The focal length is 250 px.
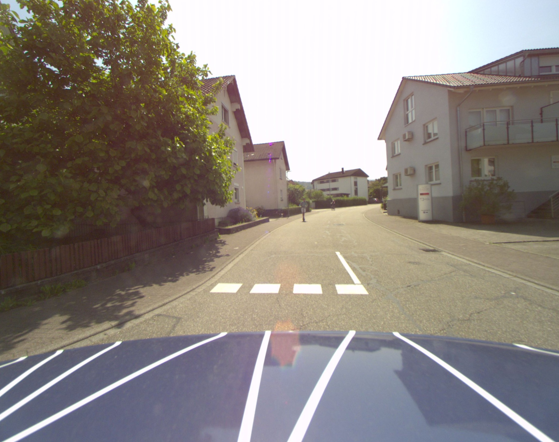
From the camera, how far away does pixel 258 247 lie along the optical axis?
961cm

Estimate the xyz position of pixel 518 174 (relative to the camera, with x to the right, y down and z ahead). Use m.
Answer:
(13.12, -2.58, 14.29)

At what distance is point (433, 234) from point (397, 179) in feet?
36.2

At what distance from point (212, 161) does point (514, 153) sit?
1657cm

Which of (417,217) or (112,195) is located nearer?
(112,195)

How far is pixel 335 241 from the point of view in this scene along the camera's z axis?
11.0 metres

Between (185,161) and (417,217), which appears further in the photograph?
(417,217)

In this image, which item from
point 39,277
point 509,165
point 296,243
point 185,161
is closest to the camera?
point 39,277

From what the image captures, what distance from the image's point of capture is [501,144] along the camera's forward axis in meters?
12.9

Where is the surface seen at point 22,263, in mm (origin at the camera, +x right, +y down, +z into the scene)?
(-4760, 776, 4431)

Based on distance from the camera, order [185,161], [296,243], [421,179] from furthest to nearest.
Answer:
[421,179], [296,243], [185,161]

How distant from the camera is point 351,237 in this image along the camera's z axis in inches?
462

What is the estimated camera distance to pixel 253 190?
29.4 m

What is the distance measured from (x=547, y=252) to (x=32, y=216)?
1314cm

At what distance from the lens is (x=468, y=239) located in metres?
9.99

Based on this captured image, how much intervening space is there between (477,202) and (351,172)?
68012 millimetres

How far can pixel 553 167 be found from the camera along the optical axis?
14.3 metres

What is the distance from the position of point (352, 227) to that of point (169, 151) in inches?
495

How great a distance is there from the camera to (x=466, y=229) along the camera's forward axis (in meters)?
12.8

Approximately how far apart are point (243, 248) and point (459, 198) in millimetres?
12551

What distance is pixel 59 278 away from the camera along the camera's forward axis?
4.37 metres

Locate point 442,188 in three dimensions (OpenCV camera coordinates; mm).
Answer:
(9712, -2005, 15359)

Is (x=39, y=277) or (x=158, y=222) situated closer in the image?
(x=39, y=277)
